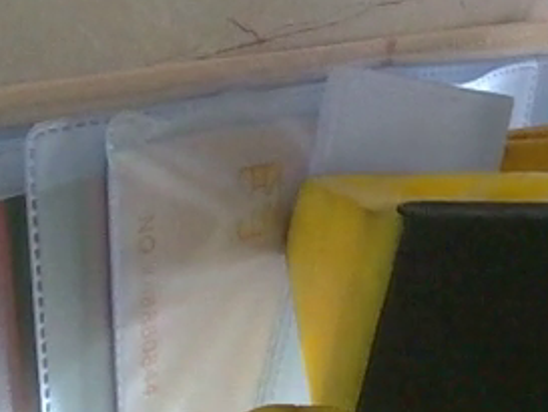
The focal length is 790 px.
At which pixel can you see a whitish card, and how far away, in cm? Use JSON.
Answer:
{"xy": [201, 282], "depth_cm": 12.5}

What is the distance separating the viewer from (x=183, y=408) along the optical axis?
0.430ft

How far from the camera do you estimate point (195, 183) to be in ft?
0.39

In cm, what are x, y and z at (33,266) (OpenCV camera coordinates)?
(-3.2, 0.8, 10.7)

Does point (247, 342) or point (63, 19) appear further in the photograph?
point (247, 342)

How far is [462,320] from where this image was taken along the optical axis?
8.7cm

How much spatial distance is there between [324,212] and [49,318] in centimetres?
4.1

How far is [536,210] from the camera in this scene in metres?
0.08

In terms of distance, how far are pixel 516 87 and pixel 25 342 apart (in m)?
0.12

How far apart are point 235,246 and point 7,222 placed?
3.8 cm

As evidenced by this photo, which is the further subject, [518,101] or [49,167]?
[518,101]

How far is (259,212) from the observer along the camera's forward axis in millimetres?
130

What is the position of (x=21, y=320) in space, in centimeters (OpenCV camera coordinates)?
(-3.4, 1.5, 10.9)

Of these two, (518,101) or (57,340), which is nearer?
(57,340)

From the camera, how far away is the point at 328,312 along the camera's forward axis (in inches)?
4.11

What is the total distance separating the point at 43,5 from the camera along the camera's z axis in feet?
0.33

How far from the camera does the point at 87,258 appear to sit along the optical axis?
0.11 m

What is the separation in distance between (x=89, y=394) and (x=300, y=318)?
3.3 centimetres
